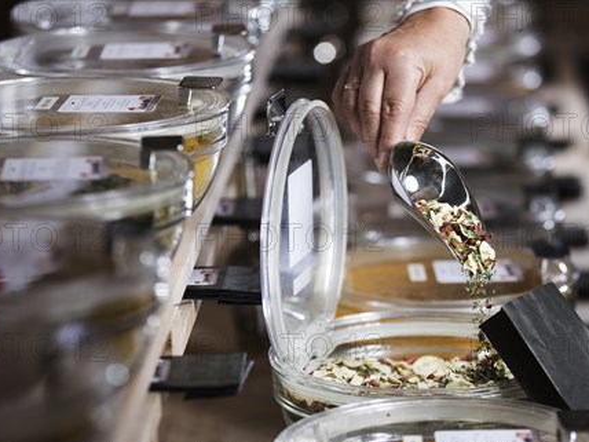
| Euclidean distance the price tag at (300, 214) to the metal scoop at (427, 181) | 0.4 feet. |
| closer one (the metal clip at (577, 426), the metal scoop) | The metal clip. |
